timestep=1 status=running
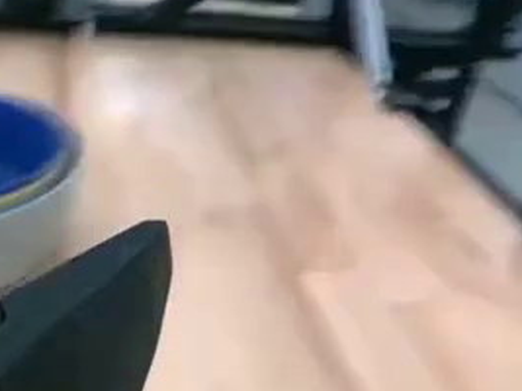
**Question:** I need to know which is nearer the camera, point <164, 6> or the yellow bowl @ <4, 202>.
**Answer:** the yellow bowl @ <4, 202>

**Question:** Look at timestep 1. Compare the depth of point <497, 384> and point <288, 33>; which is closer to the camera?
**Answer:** point <497, 384>

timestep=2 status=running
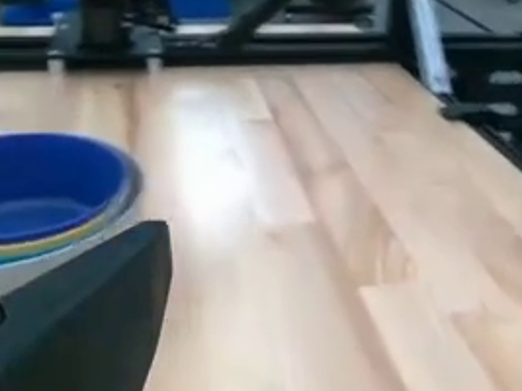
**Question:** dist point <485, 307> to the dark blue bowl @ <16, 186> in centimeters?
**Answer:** ~31.3cm

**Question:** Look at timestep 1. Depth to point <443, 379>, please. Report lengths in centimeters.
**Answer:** ~34.5cm

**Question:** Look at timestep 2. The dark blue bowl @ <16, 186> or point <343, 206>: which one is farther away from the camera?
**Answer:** point <343, 206>

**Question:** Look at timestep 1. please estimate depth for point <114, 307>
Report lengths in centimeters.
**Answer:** ~8.5cm

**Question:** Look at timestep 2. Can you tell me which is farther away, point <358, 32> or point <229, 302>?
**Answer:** point <358, 32>

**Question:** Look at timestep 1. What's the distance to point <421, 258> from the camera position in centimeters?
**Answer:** ~44.4cm

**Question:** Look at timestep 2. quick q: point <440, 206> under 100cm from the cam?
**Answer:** yep

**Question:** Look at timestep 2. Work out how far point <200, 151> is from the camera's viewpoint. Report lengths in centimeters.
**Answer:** ~57.8cm

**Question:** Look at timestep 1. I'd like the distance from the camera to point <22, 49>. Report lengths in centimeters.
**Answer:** ~68.8cm

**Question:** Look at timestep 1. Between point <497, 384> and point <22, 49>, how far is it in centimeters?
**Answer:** ~57.6cm

